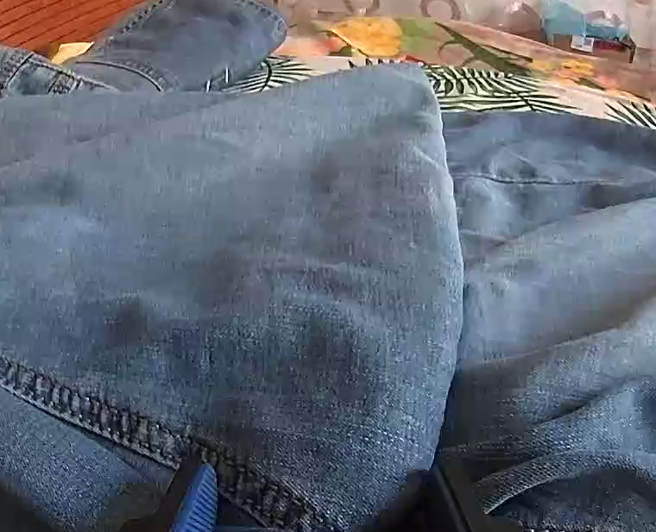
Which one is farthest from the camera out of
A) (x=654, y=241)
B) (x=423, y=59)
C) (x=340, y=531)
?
(x=423, y=59)

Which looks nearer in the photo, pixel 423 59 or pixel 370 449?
pixel 370 449

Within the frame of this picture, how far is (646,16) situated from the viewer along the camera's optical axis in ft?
5.283

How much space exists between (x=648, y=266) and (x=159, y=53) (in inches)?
15.29

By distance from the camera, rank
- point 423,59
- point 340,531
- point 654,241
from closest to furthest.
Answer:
point 340,531
point 654,241
point 423,59

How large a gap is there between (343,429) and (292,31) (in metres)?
1.418

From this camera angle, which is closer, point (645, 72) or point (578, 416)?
point (578, 416)

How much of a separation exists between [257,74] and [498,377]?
39.4 centimetres

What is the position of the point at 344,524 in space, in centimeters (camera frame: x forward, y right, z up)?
(10.8, 0.4, -5.4)

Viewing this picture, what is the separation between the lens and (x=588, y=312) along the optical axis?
179mm

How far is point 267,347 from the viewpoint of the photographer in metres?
0.135

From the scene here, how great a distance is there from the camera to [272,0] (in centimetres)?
222.1

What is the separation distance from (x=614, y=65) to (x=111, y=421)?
1.575m

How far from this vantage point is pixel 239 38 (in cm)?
46.8

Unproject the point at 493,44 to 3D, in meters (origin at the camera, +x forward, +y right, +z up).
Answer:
(1.352, 0.432, 0.600)

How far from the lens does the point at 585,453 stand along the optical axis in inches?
4.56

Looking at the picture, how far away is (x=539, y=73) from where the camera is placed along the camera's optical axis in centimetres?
123.2

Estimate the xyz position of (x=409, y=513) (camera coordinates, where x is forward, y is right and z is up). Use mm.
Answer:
(112, 18, -54)

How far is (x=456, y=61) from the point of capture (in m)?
1.268

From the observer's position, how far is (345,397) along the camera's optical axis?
124 millimetres

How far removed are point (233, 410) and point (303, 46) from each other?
1244 mm
